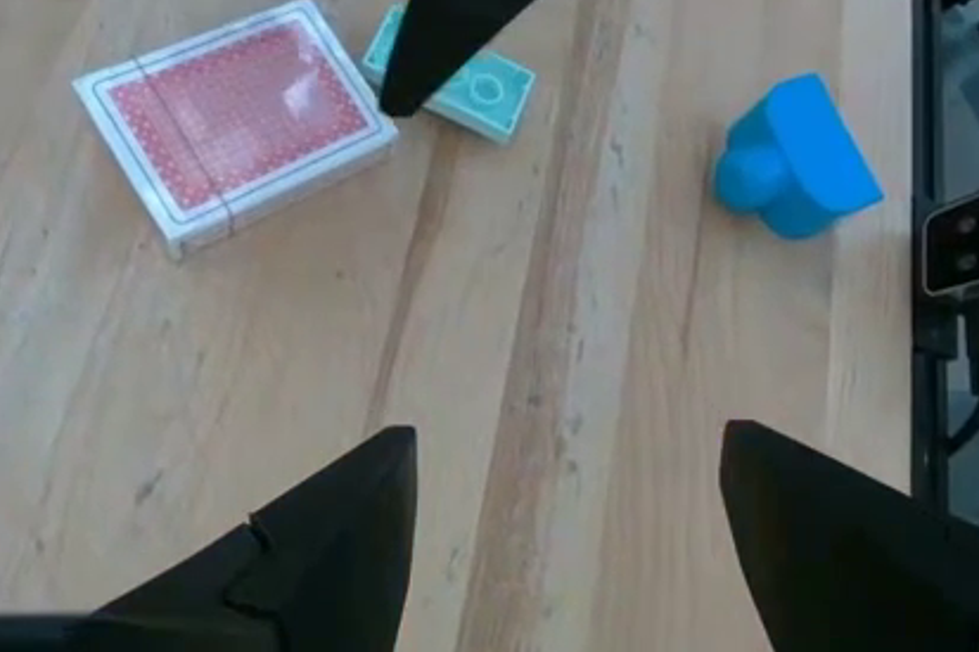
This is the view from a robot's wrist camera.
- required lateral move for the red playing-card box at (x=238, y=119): left
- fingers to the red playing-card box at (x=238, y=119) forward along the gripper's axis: 176 mm
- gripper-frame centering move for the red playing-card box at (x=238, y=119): left 100 mm / up 28 mm
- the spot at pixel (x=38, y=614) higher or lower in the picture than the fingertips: lower
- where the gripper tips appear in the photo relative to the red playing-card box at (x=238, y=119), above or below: below
